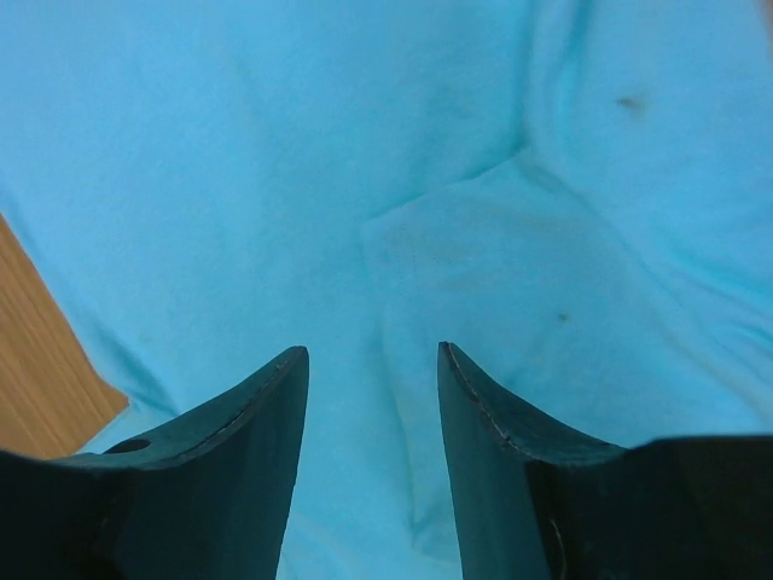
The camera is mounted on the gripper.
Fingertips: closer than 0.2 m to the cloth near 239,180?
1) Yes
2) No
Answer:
1
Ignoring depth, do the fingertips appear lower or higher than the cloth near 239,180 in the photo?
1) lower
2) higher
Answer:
1
